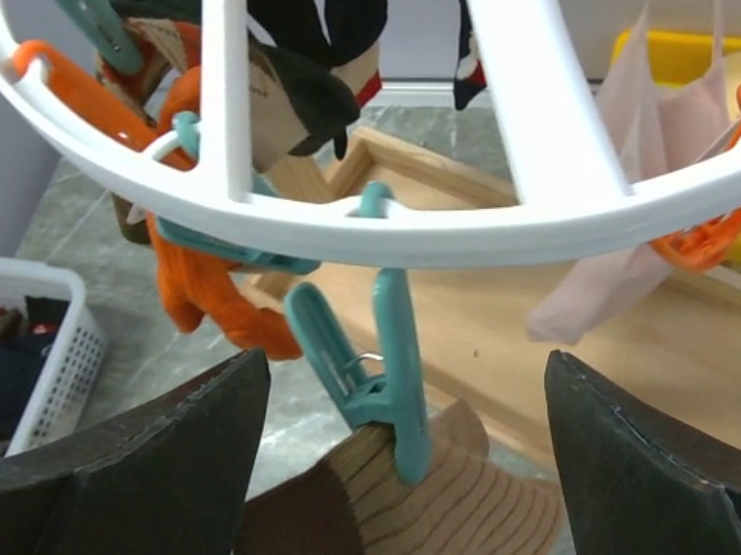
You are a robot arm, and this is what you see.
Prompt: From the camera's own point of view, is the orange clip at x=75, y=89 toward its left or right?
Response: Left.

Prompt: If this shot were displayed unmirrored, unlike a selfie preview, is the orange clip at x=75, y=89 on the left or right of the free teal clip at x=394, y=403?
Response: Left.

